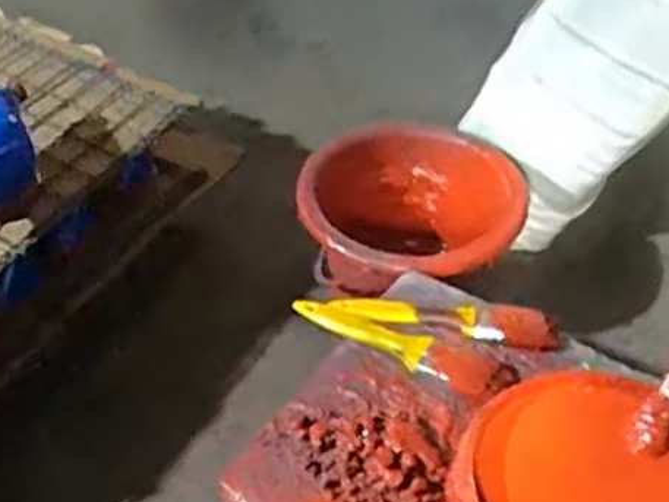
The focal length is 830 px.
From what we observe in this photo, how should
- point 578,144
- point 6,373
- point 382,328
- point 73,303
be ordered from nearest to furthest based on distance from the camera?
point 382,328
point 6,373
point 73,303
point 578,144

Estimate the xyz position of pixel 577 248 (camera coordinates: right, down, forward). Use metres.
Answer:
(0.301, -0.003, 1.055)

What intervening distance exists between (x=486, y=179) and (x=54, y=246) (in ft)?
1.39

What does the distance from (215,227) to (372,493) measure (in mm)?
453

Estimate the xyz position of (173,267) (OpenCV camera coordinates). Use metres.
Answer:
(-0.177, 0.018, 0.909)

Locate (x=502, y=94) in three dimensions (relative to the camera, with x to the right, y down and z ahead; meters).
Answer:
(0.177, -0.165, 0.900)

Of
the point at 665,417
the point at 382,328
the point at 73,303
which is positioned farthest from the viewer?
the point at 73,303

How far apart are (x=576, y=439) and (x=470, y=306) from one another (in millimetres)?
207

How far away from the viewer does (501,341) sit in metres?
0.64

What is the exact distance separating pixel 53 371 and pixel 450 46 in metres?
1.24

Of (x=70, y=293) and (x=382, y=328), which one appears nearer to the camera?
(x=382, y=328)

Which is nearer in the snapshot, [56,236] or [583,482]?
[583,482]

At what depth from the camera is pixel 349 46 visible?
1.87 metres

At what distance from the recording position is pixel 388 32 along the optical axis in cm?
181.4

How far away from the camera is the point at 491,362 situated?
62.5 cm

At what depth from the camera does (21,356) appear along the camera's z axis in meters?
0.74

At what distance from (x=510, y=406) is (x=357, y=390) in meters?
0.17

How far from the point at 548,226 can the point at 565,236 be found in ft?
0.34

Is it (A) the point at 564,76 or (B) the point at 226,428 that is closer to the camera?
(B) the point at 226,428

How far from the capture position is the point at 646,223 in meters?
1.04

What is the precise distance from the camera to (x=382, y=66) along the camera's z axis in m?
1.87

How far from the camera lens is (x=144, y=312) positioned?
89.5 centimetres

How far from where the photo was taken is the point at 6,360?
28.91 inches
